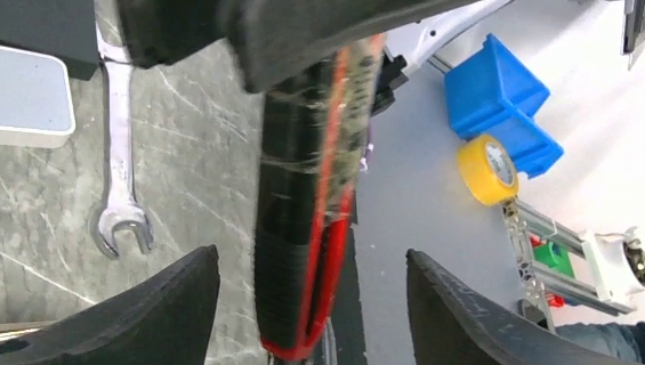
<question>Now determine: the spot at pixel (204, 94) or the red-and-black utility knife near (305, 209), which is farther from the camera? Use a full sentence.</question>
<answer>Looking at the spot at pixel (204, 94) and the red-and-black utility knife near (305, 209), the one further back is the spot at pixel (204, 94).</answer>
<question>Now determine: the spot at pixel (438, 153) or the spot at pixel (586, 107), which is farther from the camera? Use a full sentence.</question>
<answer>Looking at the spot at pixel (438, 153) and the spot at pixel (586, 107), the one further back is the spot at pixel (586, 107).</answer>
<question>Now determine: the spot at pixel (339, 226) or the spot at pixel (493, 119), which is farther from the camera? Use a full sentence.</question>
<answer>Looking at the spot at pixel (339, 226) and the spot at pixel (493, 119), the one further back is the spot at pixel (493, 119).</answer>
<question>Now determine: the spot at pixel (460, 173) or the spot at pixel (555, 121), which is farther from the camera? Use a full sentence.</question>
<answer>Looking at the spot at pixel (460, 173) and the spot at pixel (555, 121), the one further back is the spot at pixel (555, 121).</answer>
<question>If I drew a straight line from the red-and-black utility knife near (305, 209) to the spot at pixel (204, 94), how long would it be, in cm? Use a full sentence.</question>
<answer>A string stretched from the red-and-black utility knife near (305, 209) to the spot at pixel (204, 94) would measure 41.4 centimeters.</answer>
